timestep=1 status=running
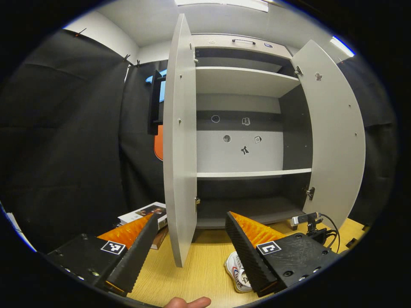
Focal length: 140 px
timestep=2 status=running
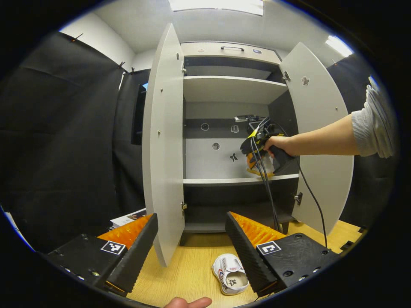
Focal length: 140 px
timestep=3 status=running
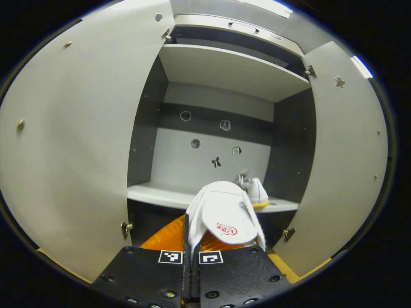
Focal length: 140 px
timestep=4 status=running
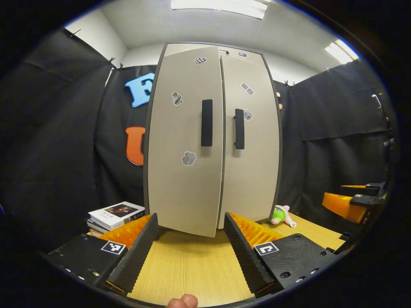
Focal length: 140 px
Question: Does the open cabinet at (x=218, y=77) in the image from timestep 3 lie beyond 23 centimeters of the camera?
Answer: Yes

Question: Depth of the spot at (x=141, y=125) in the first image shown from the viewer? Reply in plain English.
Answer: The range from the camera to the spot at (x=141, y=125) in the first image shown is 80.6 centimeters.

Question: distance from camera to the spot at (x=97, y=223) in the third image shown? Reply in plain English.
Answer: The scene depth at the spot at (x=97, y=223) in the third image shown is 13.7 centimeters.

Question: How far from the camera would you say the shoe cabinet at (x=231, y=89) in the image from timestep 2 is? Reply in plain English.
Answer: The z-distance from the camera to the shoe cabinet at (x=231, y=89) in the image from timestep 2 is 54.3 centimeters.

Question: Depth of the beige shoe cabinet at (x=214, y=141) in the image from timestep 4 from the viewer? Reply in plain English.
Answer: In camera coordinates, the beige shoe cabinet at (x=214, y=141) in the image from timestep 4 has a depth of 35.1 centimeters.

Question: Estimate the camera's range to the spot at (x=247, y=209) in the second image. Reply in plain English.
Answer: From the lens, the spot at (x=247, y=209) in the second image is about 55.2 centimeters away.

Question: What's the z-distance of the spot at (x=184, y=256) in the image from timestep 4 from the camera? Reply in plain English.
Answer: Relative to the camera, the spot at (x=184, y=256) in the image from timestep 4 sits at a depth of 35.3 centimeters.

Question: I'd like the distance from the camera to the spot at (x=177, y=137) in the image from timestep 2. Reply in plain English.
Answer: The depth of the spot at (x=177, y=137) in the image from timestep 2 is 37.4 centimeters.

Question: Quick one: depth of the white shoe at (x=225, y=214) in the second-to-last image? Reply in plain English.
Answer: The white shoe at (x=225, y=214) in the second-to-last image lies at roughly 11.7 centimeters from the camera.

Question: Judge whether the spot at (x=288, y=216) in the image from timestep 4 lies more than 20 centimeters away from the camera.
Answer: Yes

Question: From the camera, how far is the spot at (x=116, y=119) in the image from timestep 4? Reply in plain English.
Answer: Measured from the camera, the spot at (x=116, y=119) in the image from timestep 4 is 78.5 centimeters away.

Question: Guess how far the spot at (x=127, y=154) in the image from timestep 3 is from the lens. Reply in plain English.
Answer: The distance from the camera to the spot at (x=127, y=154) in the image from timestep 3 comes out to 24.8 centimeters.

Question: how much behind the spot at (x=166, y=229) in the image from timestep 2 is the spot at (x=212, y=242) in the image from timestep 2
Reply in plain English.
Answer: The spot at (x=212, y=242) in the image from timestep 2 sits deeper in the scene than the spot at (x=166, y=229) in the image from timestep 2, by 21.4 centimeters.

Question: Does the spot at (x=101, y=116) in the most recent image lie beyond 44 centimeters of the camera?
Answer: Yes

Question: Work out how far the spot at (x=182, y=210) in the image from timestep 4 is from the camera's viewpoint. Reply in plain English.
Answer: The spot at (x=182, y=210) in the image from timestep 4 has a depth from the camera of 35.8 centimeters.

